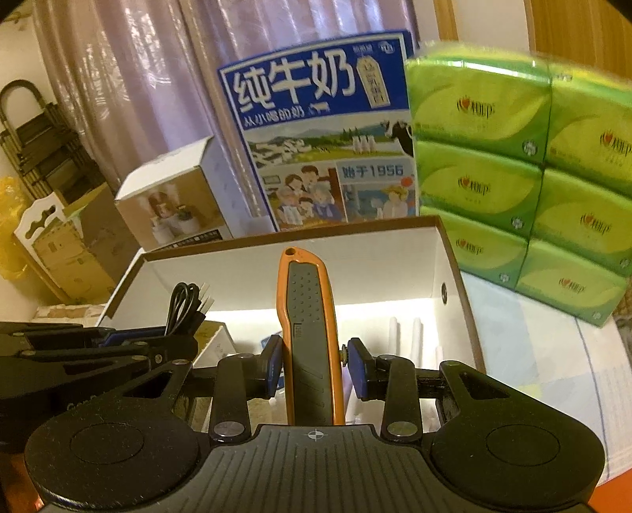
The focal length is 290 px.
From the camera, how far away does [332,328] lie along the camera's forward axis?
144 mm

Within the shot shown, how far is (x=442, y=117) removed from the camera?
0.221m

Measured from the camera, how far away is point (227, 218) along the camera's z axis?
1.205ft

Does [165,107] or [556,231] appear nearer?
[556,231]

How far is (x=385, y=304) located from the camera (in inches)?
13.06

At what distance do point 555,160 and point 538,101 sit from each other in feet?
0.174

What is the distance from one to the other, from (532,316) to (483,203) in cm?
14.4

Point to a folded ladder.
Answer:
(36, 146)

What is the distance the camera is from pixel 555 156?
0.170m

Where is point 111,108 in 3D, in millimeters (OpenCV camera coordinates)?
(-1056, -855, 1080)

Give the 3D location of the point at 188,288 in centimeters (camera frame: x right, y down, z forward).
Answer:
(-8.2, 1.0, 17.9)

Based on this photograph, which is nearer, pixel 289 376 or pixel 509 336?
pixel 289 376

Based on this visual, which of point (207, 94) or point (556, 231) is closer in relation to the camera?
point (556, 231)

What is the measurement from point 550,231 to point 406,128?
0.619ft

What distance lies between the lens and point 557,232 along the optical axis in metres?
0.213

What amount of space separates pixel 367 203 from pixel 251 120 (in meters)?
0.184

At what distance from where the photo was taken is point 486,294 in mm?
307

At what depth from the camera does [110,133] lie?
3.879ft

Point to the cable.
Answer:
(184, 304)
